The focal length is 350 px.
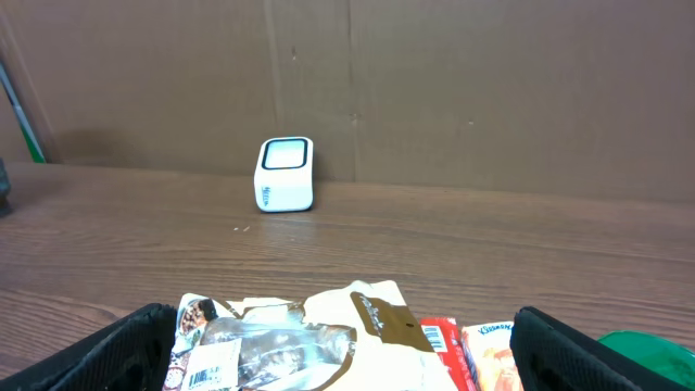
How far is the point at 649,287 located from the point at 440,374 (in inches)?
10.61

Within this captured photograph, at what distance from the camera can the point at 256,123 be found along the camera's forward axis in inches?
26.35

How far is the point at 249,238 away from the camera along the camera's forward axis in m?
0.494

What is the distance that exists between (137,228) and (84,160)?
1.549ft

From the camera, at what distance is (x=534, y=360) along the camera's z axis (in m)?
0.084

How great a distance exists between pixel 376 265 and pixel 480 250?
135mm

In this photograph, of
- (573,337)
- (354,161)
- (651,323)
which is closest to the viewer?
(573,337)

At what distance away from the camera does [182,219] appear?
556mm

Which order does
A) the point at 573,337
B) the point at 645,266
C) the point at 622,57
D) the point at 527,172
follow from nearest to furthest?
the point at 573,337 < the point at 645,266 < the point at 622,57 < the point at 527,172

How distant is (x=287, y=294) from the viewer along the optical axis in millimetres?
383

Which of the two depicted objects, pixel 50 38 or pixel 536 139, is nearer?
pixel 536 139

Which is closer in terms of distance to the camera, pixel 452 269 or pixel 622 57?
pixel 452 269

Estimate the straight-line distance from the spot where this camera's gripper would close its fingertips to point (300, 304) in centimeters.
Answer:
28.0

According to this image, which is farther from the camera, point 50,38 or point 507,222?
point 50,38

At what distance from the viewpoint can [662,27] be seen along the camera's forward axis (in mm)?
447

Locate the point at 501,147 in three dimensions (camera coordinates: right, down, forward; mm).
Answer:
(252, -75, 564)

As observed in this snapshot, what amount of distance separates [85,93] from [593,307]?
0.977m

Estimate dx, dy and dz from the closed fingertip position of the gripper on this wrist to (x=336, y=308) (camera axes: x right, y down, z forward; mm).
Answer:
(-7, 70, 227)

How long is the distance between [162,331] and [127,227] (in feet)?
1.760

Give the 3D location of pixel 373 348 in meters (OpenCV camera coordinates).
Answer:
(0.022, 0.119, 0.271)

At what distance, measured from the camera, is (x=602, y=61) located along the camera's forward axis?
1.571 ft

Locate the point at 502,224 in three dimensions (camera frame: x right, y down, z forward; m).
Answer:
(0.223, 0.043, 0.496)

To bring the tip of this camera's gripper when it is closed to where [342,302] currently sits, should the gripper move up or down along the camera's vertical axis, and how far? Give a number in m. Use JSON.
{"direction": "down", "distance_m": 0.066}

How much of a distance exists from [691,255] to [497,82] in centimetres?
32.0

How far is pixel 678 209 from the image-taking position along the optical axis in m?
0.510

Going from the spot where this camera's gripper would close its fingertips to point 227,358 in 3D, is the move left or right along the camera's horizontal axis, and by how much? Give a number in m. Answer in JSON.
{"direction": "left", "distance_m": 0.088}

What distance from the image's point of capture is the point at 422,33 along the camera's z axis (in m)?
0.524
